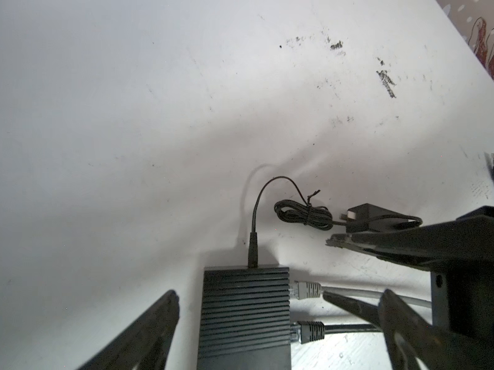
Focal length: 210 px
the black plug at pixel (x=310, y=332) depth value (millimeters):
171
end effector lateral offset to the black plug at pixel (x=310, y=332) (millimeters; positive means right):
29
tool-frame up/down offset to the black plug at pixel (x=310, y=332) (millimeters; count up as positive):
-94
